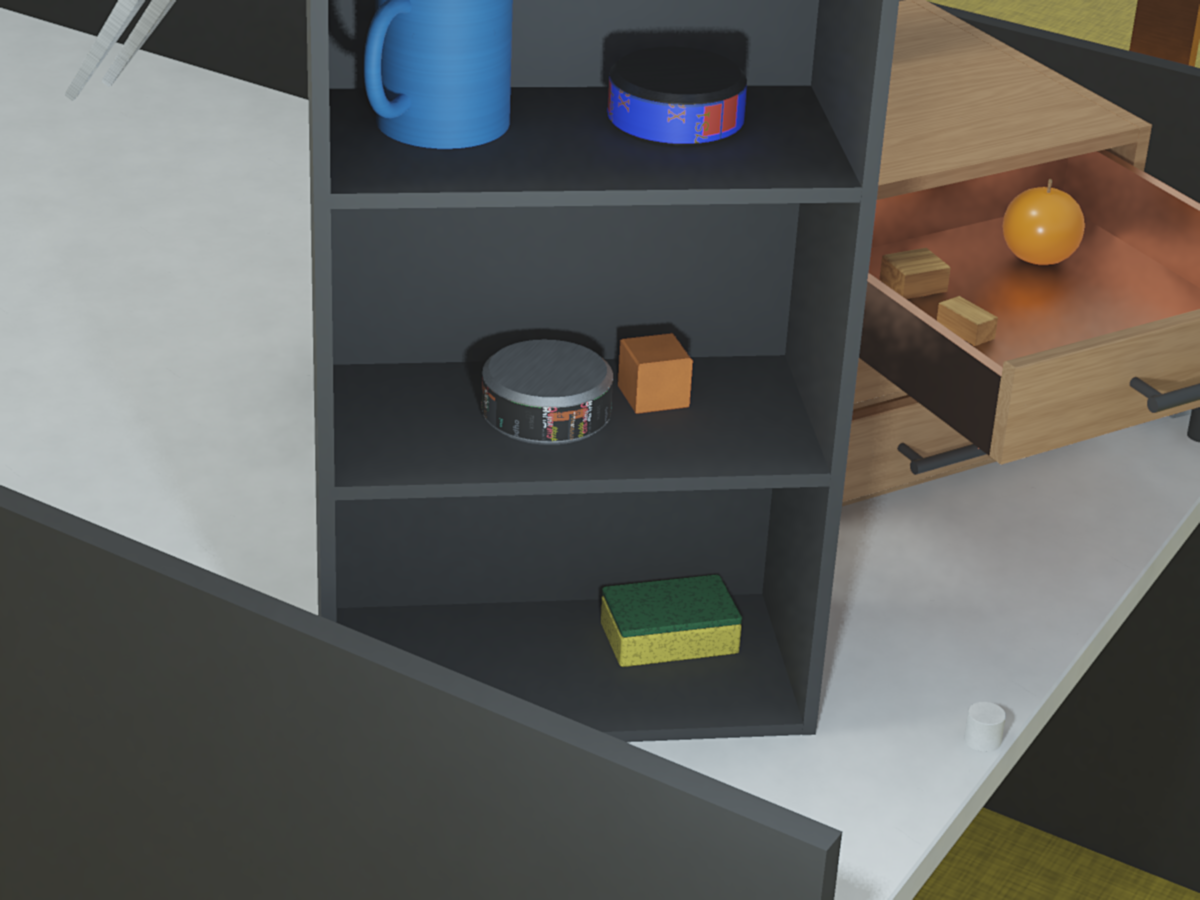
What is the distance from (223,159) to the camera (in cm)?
241.6

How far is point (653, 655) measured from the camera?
1701mm

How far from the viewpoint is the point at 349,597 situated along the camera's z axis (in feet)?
5.722

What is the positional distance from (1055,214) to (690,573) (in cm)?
38.8

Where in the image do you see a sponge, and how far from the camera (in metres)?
(670, 620), 1.698 metres

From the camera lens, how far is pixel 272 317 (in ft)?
7.016

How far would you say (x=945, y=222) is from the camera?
1.903m

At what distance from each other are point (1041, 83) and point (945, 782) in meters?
0.623

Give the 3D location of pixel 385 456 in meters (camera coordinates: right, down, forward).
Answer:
(-0.136, 0.004, 1.546)

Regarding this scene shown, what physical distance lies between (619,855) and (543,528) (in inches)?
14.07

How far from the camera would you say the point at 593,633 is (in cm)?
173.5

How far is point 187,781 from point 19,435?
1.459 ft

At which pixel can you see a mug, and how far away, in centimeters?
[440, 70], 144.4 centimeters

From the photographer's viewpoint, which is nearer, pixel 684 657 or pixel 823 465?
pixel 823 465

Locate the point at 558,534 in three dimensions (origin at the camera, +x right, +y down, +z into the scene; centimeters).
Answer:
(-3.0, 6.0, 173.8)

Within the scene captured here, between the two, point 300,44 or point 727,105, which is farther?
point 300,44

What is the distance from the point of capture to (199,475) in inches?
75.20

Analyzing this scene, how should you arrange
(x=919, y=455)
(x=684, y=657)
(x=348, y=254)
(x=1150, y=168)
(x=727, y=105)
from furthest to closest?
(x=1150, y=168) → (x=919, y=455) → (x=684, y=657) → (x=348, y=254) → (x=727, y=105)

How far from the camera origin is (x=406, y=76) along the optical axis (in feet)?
4.762
